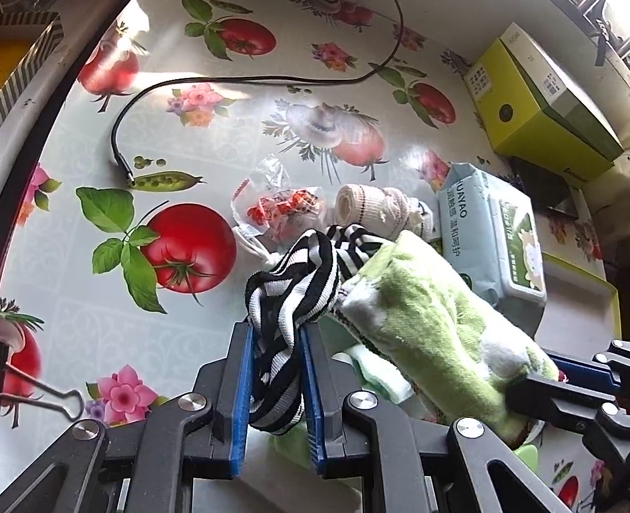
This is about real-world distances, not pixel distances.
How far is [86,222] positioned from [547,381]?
29.1 centimetres

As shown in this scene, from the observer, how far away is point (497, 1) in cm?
36.0

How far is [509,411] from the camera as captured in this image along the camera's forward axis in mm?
125

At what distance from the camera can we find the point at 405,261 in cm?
14.1

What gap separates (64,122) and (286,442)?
273 mm

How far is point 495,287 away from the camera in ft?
0.82

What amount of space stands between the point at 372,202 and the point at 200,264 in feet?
0.43

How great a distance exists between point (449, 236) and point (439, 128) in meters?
0.16

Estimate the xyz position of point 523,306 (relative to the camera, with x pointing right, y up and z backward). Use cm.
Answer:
(18.0, -4.3, -25.9)

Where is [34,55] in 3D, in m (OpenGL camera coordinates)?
(-0.266, 0.197, -0.215)

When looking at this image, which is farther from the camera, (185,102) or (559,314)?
(559,314)

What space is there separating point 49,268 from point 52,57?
244 millimetres

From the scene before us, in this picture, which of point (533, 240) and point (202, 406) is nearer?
point (202, 406)

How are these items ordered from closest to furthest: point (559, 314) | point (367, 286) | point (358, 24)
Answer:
point (367, 286) < point (559, 314) < point (358, 24)

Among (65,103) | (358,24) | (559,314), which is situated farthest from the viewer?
(358,24)

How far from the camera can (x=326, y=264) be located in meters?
0.13

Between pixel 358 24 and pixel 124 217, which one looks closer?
pixel 124 217

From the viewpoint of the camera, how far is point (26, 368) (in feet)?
0.55

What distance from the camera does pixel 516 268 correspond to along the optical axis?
0.842ft

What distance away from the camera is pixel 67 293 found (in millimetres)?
194

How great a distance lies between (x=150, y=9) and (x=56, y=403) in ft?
1.16

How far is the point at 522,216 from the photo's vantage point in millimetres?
289

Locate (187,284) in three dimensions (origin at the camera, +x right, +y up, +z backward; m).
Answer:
(-0.087, -0.020, -0.229)
